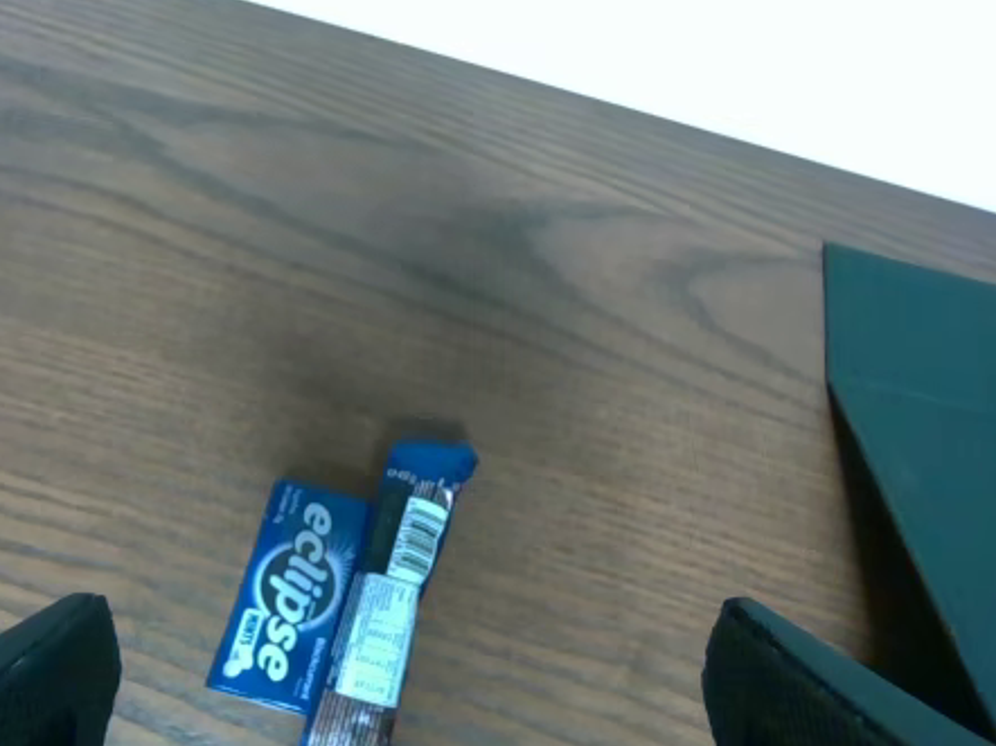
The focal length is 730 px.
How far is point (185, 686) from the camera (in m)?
0.264
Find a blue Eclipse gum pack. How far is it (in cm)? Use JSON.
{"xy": [273, 654], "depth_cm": 25.0}
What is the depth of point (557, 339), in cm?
33.6
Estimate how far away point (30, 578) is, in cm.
27.1
